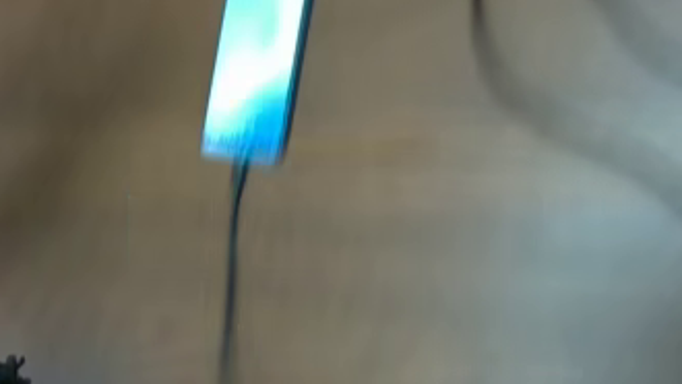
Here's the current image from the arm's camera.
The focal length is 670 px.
Question: What's the 3D distance the phone near (257, 46) to the spot at (321, 288)?
Options: 0.190 m | 0.318 m | 0.532 m
Answer: 0.190 m

Question: Is the spot at (110, 232) further away from the camera than the spot at (395, 69)?
Options: Yes | No
Answer: Yes

Question: Distance from camera to the phone near (257, 46): does it exceed 1 m?
Options: No | Yes
Answer: No

Question: Find which of the spot at (36, 203) and the spot at (274, 242) lies farther from the camera.
Options: the spot at (36, 203) | the spot at (274, 242)
Answer: the spot at (36, 203)

